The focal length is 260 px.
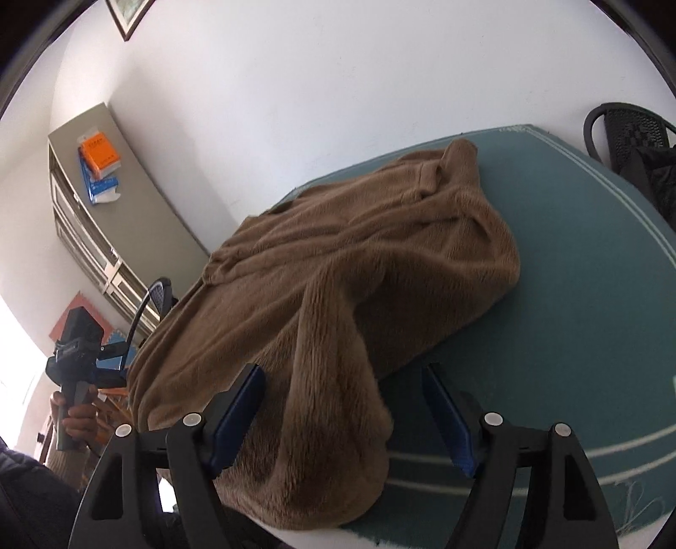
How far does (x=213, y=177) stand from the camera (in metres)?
0.833

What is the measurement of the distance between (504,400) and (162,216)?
4.341ft

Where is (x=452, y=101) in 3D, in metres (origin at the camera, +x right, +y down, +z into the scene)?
(0.263, -0.445, 0.448)

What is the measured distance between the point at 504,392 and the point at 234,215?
1051 mm

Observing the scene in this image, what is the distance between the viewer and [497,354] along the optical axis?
11.7 centimetres

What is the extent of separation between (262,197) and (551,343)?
92.5cm

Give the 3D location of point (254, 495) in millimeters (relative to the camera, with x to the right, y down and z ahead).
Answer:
(-38, 91, 83)

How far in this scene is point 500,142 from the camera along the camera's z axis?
34.7 centimetres

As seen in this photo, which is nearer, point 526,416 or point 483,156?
point 526,416

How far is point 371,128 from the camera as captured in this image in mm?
581

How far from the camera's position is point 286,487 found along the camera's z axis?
76 millimetres

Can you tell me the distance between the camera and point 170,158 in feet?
2.618

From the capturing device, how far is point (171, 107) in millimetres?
621

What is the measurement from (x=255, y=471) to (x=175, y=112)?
3.517 feet

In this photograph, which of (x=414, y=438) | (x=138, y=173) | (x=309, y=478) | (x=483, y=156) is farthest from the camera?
(x=138, y=173)

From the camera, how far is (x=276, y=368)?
120mm

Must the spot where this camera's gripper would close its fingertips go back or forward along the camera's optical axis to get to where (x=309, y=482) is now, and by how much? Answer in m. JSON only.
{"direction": "back", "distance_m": 0.052}

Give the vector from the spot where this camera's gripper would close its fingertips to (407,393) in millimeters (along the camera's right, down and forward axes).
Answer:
(35, 20, 0)

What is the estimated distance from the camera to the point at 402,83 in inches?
18.06

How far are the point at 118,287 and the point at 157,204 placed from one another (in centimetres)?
66.5

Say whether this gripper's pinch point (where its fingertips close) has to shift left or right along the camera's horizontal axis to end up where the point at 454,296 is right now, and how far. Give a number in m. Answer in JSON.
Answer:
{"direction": "right", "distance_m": 0.057}

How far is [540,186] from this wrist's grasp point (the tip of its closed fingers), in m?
0.263

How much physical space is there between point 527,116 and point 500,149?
0.844ft

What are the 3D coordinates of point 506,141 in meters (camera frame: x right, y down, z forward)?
(0.300, -0.267, 0.339)

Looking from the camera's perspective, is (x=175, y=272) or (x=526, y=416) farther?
(x=175, y=272)

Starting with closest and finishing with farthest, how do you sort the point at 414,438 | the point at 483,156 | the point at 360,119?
the point at 414,438 < the point at 483,156 < the point at 360,119

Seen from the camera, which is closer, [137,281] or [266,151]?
[266,151]
